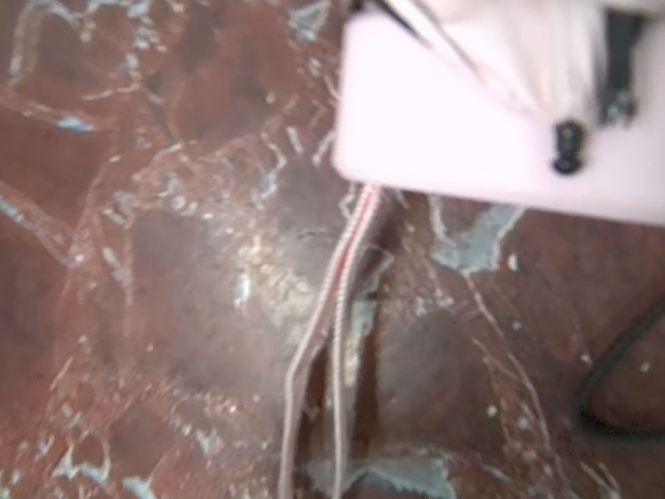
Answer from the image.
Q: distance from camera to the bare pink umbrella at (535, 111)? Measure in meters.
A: 0.075 m
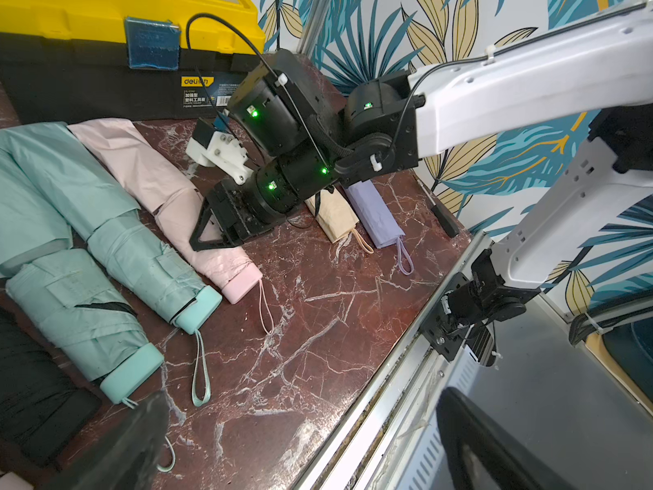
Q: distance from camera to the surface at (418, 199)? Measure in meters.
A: 0.718 m
